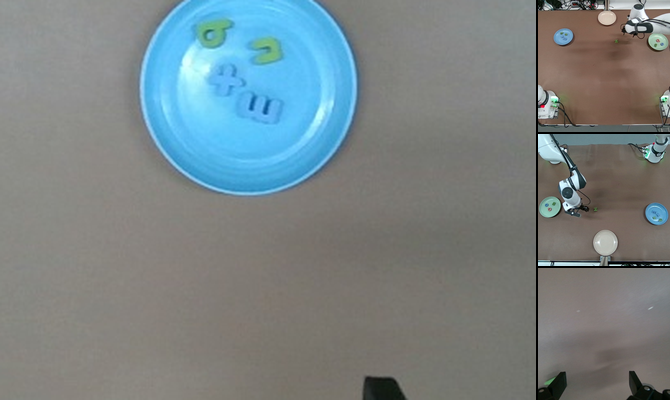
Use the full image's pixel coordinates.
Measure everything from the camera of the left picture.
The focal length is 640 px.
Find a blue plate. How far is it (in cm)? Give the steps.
Pixel: (249, 0)
Endpoints: (140, 86), (357, 86)
Apparent size = 357 - 140 = 217 px
Actual size: about 20.1 cm
Depth = focal length * actual size / apparent size = 640 * 20.1 / 217 = 59.3 cm
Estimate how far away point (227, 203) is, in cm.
63.2
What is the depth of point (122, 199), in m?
0.634
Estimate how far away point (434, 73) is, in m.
0.607
